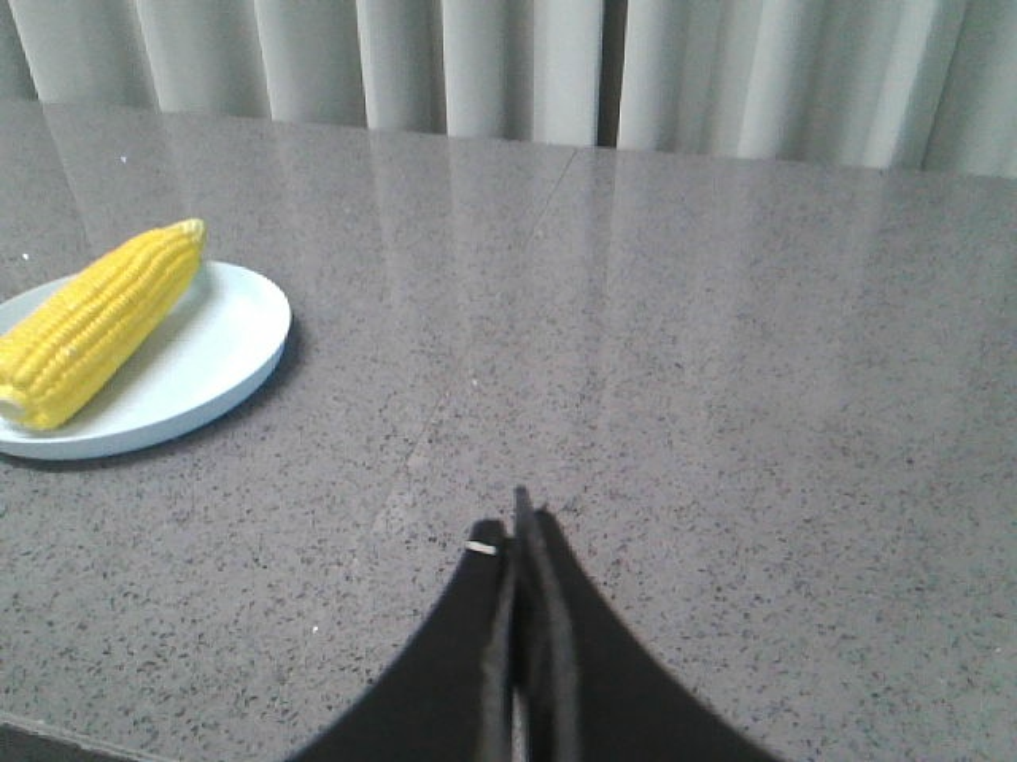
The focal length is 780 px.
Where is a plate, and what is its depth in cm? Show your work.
Location: (223, 357)
Opposite edges: (57, 460), (278, 289)
Size in the image = sqrt((278 - 57)^2 + (460 - 289)^2) = 279 px
Real size ≈ 15.7 cm
Distance = focal length * real size / size in the image = 780 * 15.7 / 279 = 43.9 cm
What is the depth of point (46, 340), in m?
0.395
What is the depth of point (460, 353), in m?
0.462
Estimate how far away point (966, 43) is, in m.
0.669
